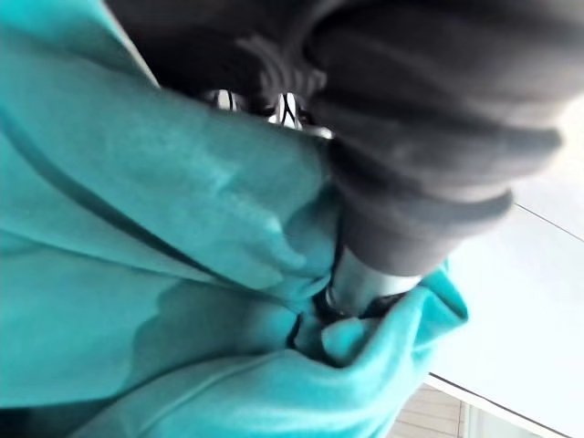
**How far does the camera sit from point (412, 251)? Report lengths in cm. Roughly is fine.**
7 cm or so.

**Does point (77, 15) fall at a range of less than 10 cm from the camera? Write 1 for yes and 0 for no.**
1

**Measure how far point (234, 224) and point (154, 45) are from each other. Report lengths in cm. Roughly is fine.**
Just about 5 cm.

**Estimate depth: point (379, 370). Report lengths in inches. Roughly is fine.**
It's roughly 3 in from the lens.

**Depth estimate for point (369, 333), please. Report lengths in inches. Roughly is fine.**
Around 3 in.

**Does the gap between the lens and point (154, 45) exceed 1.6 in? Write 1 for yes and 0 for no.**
1

